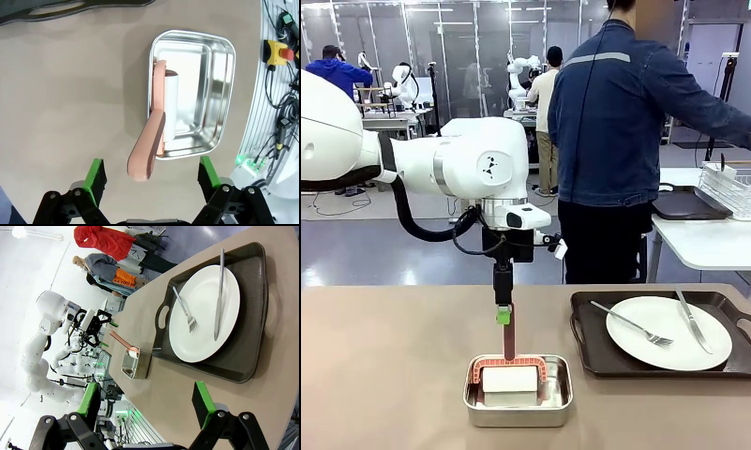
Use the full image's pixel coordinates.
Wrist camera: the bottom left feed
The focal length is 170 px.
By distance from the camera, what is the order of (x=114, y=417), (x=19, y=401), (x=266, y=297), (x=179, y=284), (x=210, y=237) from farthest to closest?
1. (x=19, y=401)
2. (x=210, y=237)
3. (x=114, y=417)
4. (x=179, y=284)
5. (x=266, y=297)

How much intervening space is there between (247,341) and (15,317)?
5.11m

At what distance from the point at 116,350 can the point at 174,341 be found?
739 mm

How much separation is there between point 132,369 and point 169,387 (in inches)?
12.17

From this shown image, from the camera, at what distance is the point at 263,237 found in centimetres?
27.4

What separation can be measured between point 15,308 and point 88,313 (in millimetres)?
4674

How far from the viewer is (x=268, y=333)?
252 millimetres

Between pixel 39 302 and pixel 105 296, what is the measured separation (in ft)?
14.38

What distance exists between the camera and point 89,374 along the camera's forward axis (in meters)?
2.12

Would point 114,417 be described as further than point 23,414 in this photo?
No

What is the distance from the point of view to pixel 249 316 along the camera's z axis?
0.29 m

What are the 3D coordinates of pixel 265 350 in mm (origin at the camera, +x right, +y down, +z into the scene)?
(204, 18, 252)

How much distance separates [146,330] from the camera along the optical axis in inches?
29.84

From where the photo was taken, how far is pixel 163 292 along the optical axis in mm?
684

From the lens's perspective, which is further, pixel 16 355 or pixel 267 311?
pixel 16 355

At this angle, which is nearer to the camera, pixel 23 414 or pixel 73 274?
pixel 23 414

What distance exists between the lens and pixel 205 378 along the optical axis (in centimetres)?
37.0

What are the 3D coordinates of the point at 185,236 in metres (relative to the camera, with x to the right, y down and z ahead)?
(0.579, -1.707, 2.351)

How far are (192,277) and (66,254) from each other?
195.32 inches

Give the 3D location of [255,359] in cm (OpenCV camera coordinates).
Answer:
(18.0, 3.2, 24.9)

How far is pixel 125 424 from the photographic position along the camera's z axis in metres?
1.03

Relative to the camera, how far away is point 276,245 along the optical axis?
0.24 m

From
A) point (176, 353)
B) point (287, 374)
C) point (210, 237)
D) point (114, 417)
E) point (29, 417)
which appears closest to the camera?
point (287, 374)
